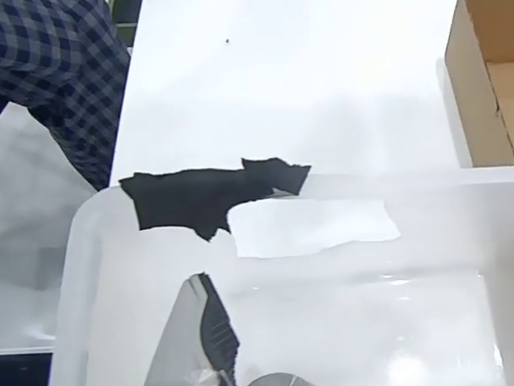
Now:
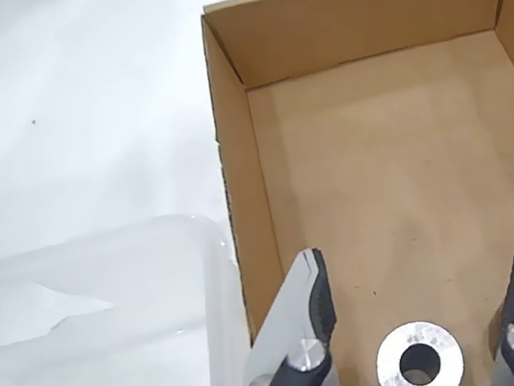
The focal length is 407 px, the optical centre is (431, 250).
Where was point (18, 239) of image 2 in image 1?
[219, 156]
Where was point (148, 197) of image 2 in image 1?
[359, 142]
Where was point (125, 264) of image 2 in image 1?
[465, 202]
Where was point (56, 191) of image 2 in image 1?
[259, 116]
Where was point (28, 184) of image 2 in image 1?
[226, 103]
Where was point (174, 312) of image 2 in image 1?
[419, 256]
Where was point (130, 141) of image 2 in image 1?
[336, 85]
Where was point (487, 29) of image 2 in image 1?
out of view
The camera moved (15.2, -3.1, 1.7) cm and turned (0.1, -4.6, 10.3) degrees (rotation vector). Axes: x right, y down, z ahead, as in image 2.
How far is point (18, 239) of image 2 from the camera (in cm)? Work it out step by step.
Match in image 1: (219, 156)
Lens distortion: too large to triangulate
Estimated depth ~ 26.2 cm
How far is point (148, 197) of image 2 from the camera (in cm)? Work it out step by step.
Match in image 1: (359, 142)
Lens distortion: small
Corrected for the turn = (359, 142) rotated by (-0.1, 4.6, -10.3) degrees = (374, 156)
Disparity in x = 374 - 148 = 226 px
Pixels from centre = 374 - 431 = -57 px
Depth = (focal length * move right - pixels from centre * move ahead) / disparity = (407 * 15.2 - (-57) * 1.7) / 226 = (6186.4 - (-96.9)) / 226 = 6283.3 / 226 = 27.8 cm
